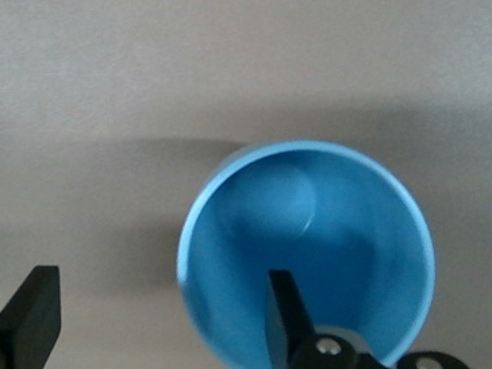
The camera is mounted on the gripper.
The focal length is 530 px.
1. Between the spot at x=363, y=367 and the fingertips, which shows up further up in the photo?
The fingertips.
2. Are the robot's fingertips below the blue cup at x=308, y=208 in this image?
Yes.
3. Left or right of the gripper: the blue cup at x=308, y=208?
Right.
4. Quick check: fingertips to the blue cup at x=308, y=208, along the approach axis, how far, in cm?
Approx. 10.0 cm.
